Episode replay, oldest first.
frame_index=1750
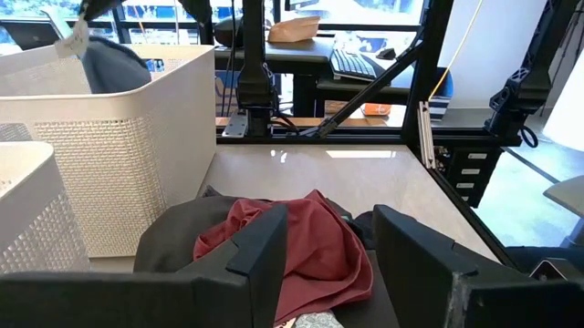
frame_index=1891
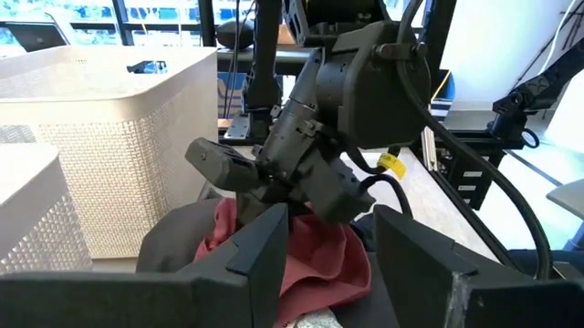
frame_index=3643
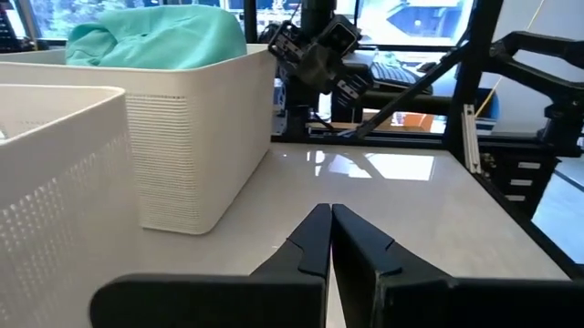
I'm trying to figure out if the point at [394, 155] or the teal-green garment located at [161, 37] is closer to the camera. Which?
the teal-green garment located at [161, 37]
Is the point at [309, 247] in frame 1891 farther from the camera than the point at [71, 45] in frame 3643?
no
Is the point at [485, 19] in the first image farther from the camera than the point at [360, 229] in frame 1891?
yes
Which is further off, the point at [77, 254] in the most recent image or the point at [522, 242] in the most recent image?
the point at [522, 242] in the most recent image
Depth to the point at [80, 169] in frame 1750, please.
12.1 inches
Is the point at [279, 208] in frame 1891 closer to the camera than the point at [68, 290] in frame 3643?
yes
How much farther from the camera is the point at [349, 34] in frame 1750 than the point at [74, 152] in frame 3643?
127.5 inches
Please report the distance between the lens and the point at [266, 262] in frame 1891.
2.9 inches
